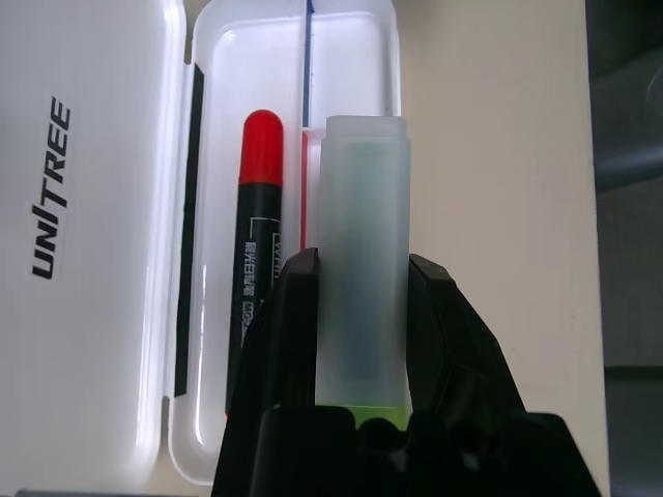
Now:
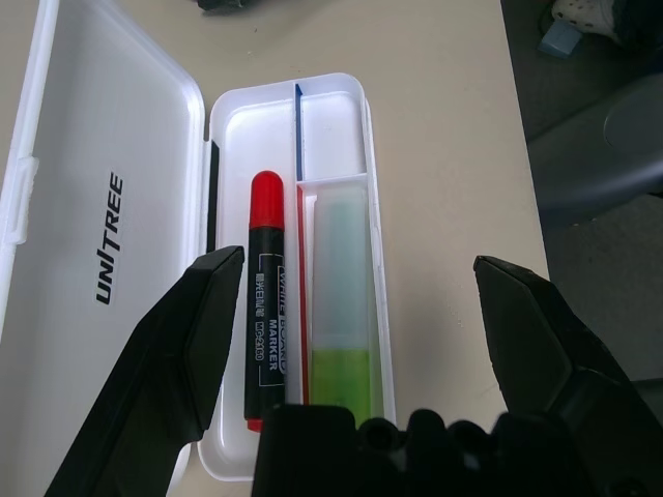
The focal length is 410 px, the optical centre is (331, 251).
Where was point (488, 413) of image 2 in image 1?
hidden
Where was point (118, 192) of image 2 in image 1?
[64, 126]
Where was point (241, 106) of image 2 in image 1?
[235, 20]
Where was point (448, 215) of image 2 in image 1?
[485, 185]
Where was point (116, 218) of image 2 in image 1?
[61, 163]
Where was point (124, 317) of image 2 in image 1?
[74, 294]
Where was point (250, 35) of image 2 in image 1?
out of view
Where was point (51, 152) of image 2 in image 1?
out of view
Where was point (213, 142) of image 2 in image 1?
[197, 66]
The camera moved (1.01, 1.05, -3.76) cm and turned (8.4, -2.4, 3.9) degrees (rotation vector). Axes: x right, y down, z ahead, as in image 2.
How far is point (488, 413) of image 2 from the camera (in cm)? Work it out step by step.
Match in image 1: hidden, so can't triangulate
Estimated depth ≈ 17.2 cm
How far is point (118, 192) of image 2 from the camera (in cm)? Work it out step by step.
Match in image 1: (64, 126)
Lens distortion: small
Without the rotation = (64, 126) rotated by (-8.4, 2.4, -3.9) degrees = (90, 208)
Parallax in x = 90 - 118 = -28 px
Pixels from centre = 90 - 331 = -241 px
Depth = (focal length · move right - pixels from centre · move ahead) / parallax = (410 · 1.01 - (-241) · (-3.76)) / (-28) = (414.1 - 906.16) / (-28) = -492.06 / (-28) = 17.6 cm
